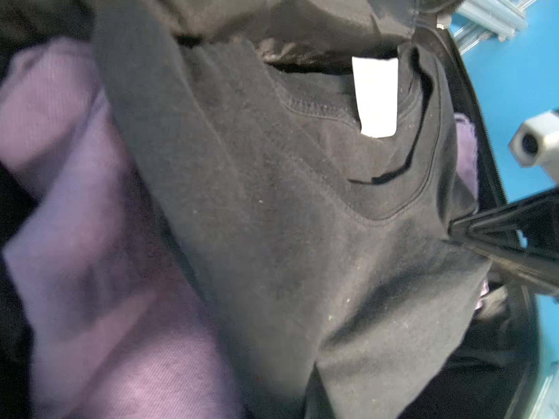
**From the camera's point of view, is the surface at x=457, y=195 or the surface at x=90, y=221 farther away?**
The surface at x=457, y=195

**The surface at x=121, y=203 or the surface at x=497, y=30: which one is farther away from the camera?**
The surface at x=497, y=30

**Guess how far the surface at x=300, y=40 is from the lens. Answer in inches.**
6.3 in

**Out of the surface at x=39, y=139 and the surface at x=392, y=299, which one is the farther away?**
The surface at x=392, y=299

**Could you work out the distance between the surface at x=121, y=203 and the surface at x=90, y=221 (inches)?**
0.5 in

